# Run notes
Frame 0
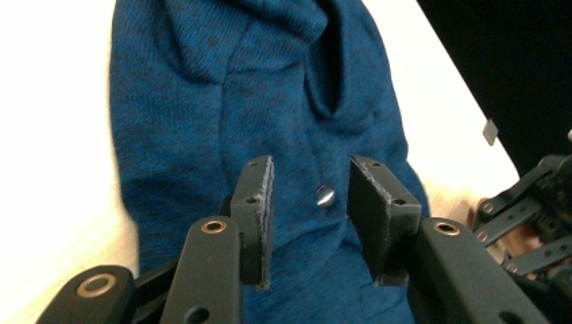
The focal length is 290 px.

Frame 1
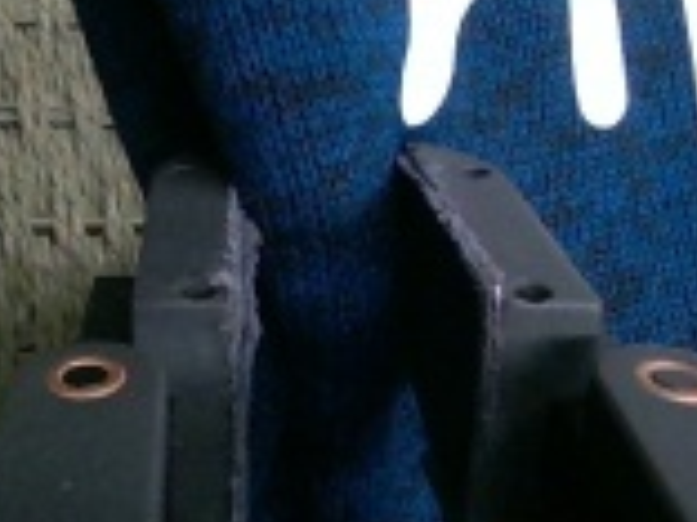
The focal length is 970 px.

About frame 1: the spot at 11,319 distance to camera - 0.193 metres
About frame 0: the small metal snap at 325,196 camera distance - 0.178 metres
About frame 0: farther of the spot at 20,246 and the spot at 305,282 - The spot at 305,282
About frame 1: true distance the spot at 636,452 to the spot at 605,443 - 0.005 metres
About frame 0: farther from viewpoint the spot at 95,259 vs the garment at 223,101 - The garment at 223,101
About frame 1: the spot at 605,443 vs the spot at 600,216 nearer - The spot at 605,443
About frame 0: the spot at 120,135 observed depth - 0.127 metres
